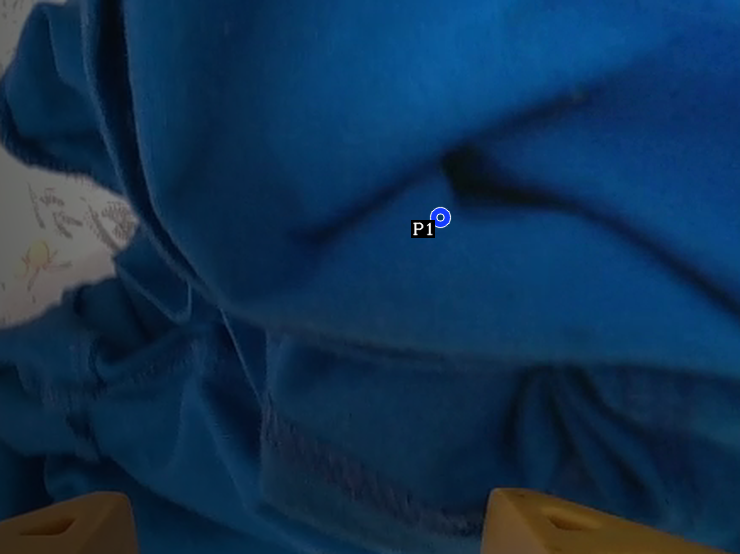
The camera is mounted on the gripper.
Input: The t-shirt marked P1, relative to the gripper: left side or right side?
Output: right
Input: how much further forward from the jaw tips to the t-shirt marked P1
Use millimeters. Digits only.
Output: 14
